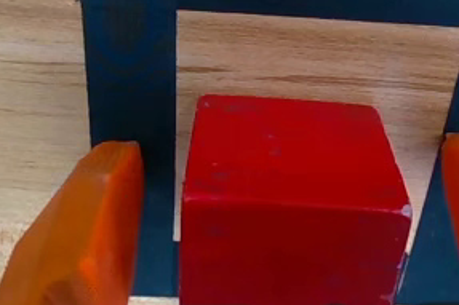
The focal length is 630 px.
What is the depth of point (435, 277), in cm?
16.8
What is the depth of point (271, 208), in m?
0.108
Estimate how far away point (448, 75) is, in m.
0.139
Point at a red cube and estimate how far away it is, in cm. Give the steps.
Pixel: (296, 213)
Endpoints: (183, 207), (410, 221)
Size in the image = √((410 − 183)² + (221 − 207)²) = 227 px
Actual size ≈ 3.9 cm
Distance = focal length × actual size ÷ size in the image = 630 × 3.9 ÷ 227 = 10.8 cm
